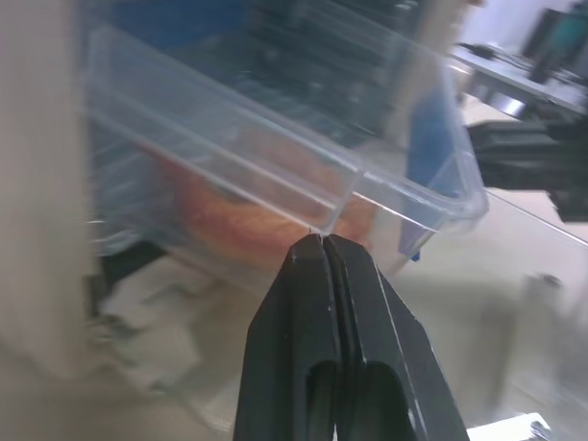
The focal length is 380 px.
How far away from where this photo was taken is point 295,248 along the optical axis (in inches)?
3.16

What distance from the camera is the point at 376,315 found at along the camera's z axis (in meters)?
0.06

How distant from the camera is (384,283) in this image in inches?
2.81

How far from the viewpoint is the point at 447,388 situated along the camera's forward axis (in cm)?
5.7

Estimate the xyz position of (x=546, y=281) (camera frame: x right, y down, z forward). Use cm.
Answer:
(16.2, 3.9, 23.9)

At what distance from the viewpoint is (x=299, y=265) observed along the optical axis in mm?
74

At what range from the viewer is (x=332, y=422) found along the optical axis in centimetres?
6.1

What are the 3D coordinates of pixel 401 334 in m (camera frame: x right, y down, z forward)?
(0.018, 0.019, 0.062)

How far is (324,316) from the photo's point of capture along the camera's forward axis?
0.207 feet

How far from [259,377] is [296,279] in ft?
0.06

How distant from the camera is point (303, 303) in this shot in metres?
0.07

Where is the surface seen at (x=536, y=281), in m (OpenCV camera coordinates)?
(0.154, 0.039, 0.236)

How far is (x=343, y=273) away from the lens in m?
0.07

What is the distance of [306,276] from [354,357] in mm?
18
